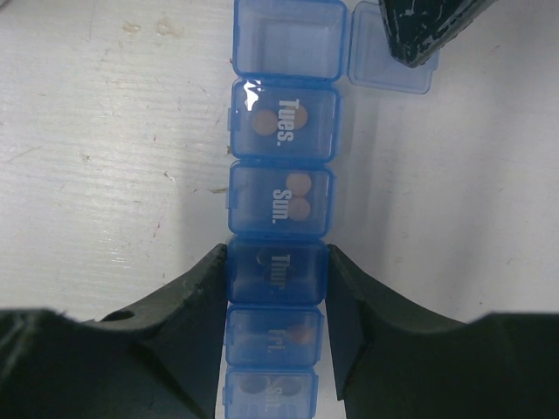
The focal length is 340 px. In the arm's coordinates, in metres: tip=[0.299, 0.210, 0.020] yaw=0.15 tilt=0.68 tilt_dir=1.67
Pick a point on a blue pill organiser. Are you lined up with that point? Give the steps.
Blue pill organiser: pixel (265, 336)
Going straight down, the gripper lands at: (277, 252)
Gap right in the image ≈ -0.005 m
Gap up in the image ≈ -0.029 m
Image right, in the arm's axes = (cos(yaw), sin(yaw)) = (cos(0.15), sin(0.15)) = (0.989, 0.149)
Image up, in the arm's axes = (-sin(yaw), cos(yaw)) = (-0.149, 0.989)
Move = gap right * image right + gap up * image up = -0.005 * (0.989, 0.149) + (-0.029) * (-0.149, 0.989) = (-0.001, -0.029) m
Target = tip + move = (0.299, 0.210) + (-0.001, -0.029) = (0.298, 0.181) m
Length of the move = sqrt((-0.001)^2 + (-0.029)^2) = 0.029 m
Lined up (within 0.02 m)? 0.029 >= 0.02, so no
